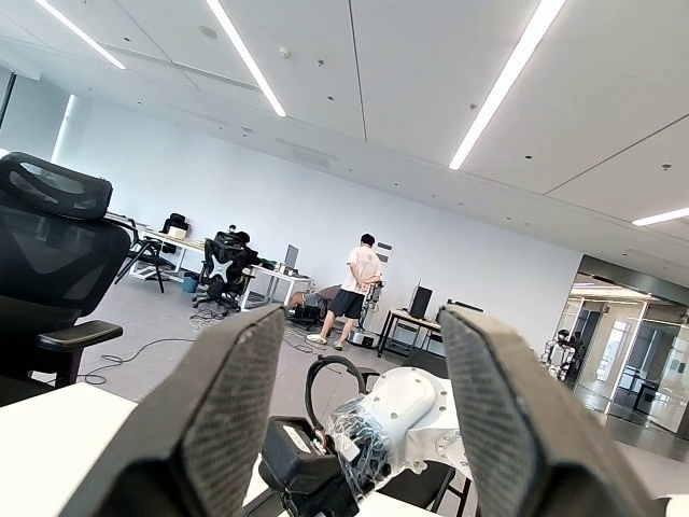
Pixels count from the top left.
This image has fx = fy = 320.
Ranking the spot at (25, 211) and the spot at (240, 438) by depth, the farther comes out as the spot at (25, 211).
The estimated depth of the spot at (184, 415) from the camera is 54 millimetres.
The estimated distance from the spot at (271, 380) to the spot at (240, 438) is 20 millimetres.
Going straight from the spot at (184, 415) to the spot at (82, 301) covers 1395 millimetres.
